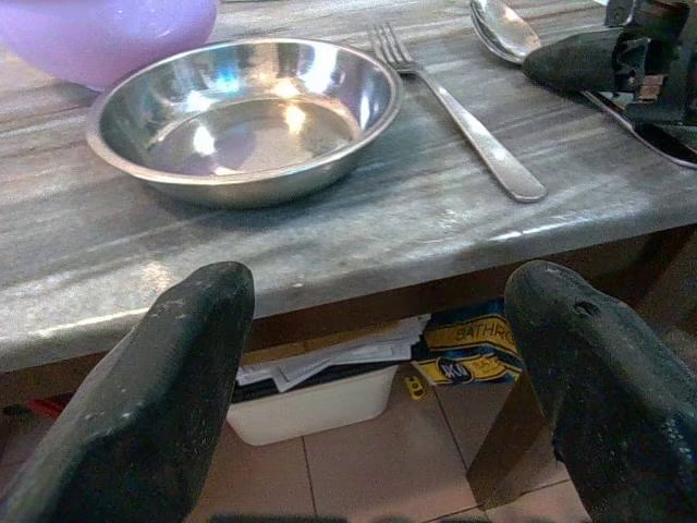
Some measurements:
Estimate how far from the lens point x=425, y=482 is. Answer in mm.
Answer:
I'd say 786 millimetres.
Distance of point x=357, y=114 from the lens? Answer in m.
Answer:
0.230 metres from the camera.
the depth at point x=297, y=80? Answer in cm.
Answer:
Close to 24.9 centimetres.
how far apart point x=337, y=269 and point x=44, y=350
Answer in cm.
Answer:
They're about 11.0 centimetres apart.
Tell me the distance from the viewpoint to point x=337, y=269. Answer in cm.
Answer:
Depth: 17.3 centimetres.
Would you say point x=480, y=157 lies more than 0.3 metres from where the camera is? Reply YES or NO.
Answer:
NO
